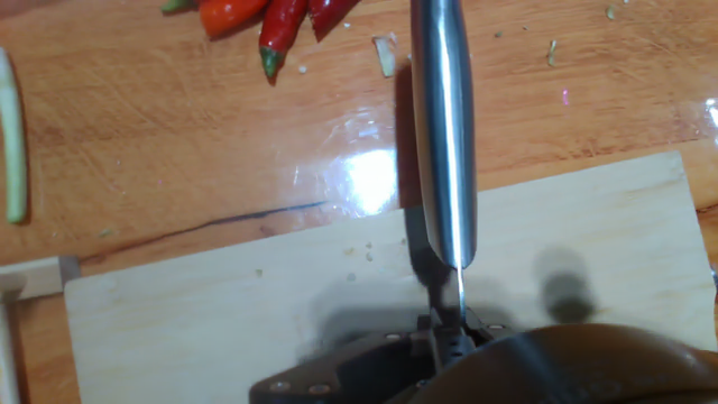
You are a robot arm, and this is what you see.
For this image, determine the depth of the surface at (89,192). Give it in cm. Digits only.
28
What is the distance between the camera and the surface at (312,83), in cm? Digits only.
29
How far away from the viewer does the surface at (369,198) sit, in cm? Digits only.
29
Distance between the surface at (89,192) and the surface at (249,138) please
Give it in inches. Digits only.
4
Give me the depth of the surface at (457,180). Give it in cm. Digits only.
18
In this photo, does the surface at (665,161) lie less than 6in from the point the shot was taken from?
no
